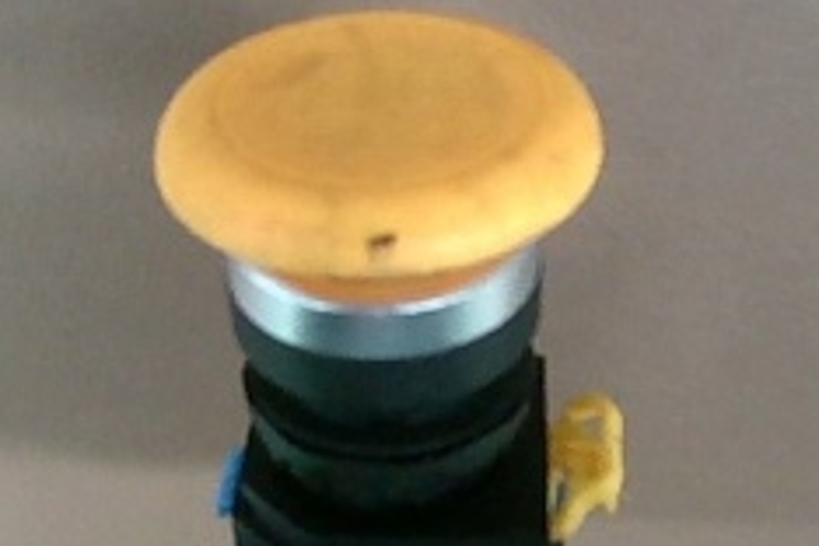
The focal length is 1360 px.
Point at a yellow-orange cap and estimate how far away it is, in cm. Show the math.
Location: (369, 155)
Edges: (155, 154), (600, 154)
Span in pixels = 600 - 155 = 445 px
Real span ≈ 3.8 cm
Distance = focal length * real span / span in pixels = 1360 * 3.8 / 445 = 11.6 cm
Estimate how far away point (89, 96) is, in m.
0.179
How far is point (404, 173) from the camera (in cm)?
11.0
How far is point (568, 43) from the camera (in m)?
0.173
